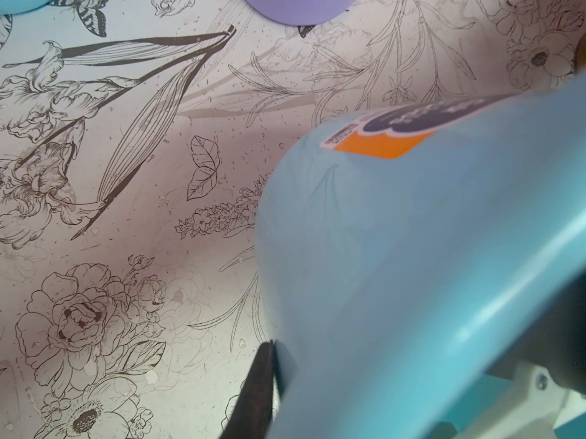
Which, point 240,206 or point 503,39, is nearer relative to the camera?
point 240,206

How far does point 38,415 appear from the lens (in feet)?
0.771

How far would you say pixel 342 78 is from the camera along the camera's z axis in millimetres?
292

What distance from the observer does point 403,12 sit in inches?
12.11

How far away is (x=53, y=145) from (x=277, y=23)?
10.67 inches

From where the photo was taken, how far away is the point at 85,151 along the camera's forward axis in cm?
26.5

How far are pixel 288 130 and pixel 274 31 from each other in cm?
11.4

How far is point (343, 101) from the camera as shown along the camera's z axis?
28.8 centimetres

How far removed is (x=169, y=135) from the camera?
271mm

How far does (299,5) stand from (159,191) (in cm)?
25.2

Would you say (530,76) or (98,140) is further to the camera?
(530,76)

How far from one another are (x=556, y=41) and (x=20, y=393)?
0.679 m

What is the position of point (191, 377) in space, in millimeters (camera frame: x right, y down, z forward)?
(-96, 139, 247)

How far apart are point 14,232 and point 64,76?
0.161 metres

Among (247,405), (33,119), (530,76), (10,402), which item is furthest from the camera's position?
(530,76)

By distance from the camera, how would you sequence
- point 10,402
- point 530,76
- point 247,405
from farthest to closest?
point 530,76 > point 10,402 > point 247,405

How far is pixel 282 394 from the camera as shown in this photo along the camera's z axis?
0.231 feet

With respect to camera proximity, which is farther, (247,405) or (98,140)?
(98,140)

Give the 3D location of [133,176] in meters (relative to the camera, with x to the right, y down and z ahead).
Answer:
(-0.164, -0.042, 0.264)

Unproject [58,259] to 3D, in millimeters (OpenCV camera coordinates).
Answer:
(-230, 37, 251)

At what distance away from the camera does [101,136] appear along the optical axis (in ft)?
0.877

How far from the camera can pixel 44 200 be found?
0.257m

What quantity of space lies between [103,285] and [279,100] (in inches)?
9.92
